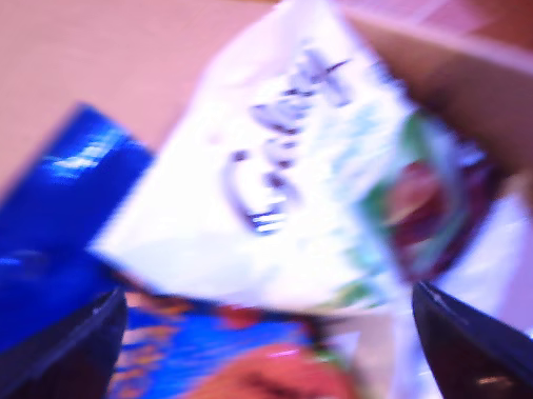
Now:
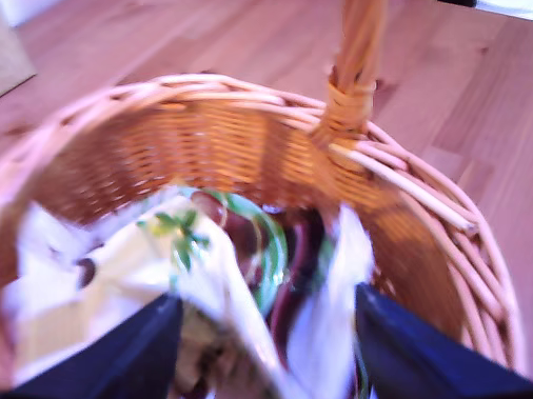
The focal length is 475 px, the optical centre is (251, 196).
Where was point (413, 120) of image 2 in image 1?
out of view
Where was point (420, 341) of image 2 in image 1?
on the gripper
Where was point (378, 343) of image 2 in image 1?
on the gripper
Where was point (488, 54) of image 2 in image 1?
out of view
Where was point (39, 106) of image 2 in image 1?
out of view
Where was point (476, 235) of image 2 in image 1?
out of view
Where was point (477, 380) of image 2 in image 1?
on the gripper
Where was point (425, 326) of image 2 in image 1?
on the gripper
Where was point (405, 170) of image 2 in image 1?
out of view
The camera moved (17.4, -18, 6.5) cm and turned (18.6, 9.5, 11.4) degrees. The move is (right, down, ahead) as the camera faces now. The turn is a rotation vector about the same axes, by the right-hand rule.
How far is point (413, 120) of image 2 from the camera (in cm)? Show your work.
Match in image 1: out of view, so can't triangulate
Estimated depth ~ 37.1 cm
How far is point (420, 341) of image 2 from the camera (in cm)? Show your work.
Match in image 1: it moves with the camera, so can't triangulate
Estimated depth ~ 9.6 cm
